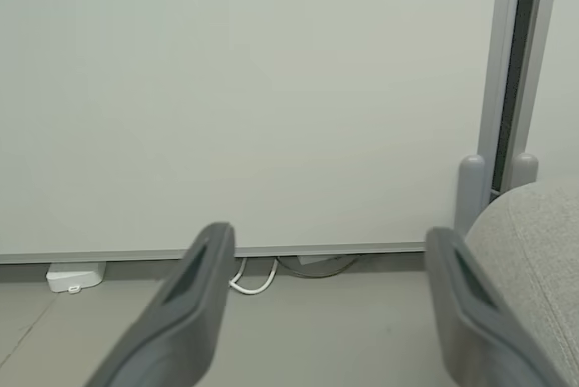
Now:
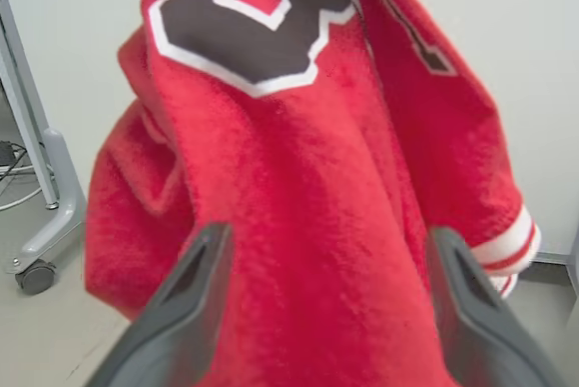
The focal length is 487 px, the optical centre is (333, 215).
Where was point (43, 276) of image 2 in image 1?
out of view
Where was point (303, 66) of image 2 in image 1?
moved
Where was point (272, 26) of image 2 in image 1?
moved
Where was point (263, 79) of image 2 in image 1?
moved
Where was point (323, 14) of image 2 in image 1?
moved
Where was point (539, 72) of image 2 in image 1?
[396, 68]
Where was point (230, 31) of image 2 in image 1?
moved
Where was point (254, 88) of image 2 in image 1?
moved
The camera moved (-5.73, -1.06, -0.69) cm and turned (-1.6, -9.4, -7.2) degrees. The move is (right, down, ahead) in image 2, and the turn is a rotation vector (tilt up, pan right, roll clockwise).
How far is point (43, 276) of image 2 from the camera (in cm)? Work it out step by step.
Match in image 1: out of view, so can't triangulate
Estimated depth ≈ 88.1 cm
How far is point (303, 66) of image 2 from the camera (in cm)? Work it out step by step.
Match in image 1: it moved, so can't triangulate
Estimated depth ≈ 11.5 cm
